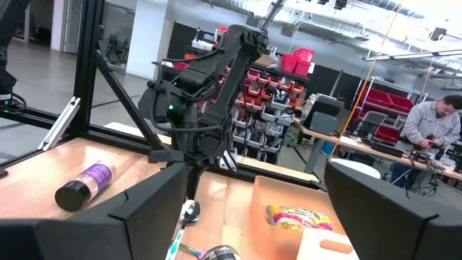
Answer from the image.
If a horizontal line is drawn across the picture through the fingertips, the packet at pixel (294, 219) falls below it.
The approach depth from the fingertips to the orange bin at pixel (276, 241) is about 19.8 cm.
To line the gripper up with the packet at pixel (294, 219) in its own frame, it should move 10.7 cm to the right and 25.8 cm down.
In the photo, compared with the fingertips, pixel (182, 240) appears lower.
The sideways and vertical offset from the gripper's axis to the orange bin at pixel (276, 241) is 6.2 cm to the right and 24.8 cm down.
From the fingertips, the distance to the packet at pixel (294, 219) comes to 38.2 cm.
